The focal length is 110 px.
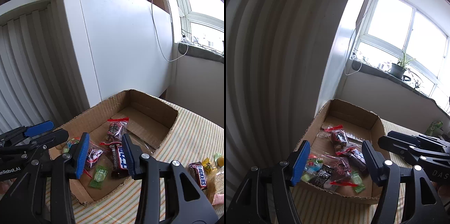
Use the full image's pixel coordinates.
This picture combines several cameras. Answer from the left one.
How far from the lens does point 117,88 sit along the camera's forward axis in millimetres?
303

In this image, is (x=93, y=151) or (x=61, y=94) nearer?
(x=93, y=151)

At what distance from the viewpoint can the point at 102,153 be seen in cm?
20.3

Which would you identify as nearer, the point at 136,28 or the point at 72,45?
the point at 72,45

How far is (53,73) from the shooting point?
0.266 m

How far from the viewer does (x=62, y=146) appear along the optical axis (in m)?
0.224

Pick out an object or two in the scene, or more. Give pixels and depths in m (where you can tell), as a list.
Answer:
- cardboard box (90, 118): 0.256 m
- striped table (193, 127): 0.234 m
- pink sweet (219, 198)
- green wrapped candy (100, 176): 0.171 m
- yellow candy (208, 164)

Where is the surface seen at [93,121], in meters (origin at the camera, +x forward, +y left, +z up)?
(0.264, 0.047, -0.024)

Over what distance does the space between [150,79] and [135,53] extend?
17.7 cm

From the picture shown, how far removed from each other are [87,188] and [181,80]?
77.4 centimetres

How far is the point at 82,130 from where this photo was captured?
25.2 cm

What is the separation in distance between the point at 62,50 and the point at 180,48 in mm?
663

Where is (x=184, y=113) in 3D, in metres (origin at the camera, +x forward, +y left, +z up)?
(0.278, -0.230, -0.008)

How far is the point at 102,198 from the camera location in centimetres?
10.3

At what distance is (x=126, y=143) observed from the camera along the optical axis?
99mm

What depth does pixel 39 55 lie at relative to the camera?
21.2 centimetres

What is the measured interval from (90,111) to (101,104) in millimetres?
31

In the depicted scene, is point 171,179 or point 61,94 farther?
point 61,94
